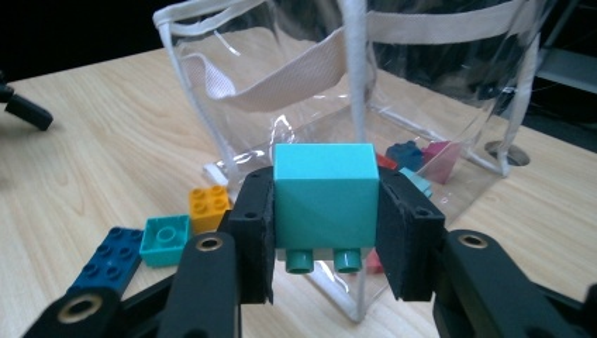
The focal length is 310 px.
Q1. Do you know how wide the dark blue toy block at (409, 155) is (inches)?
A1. ~1.3 inches

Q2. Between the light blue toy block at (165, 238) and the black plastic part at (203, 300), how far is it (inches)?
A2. ~7.3 inches

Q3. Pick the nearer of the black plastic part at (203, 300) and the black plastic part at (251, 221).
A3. The black plastic part at (203, 300)

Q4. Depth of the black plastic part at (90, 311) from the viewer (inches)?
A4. ~2.5 inches

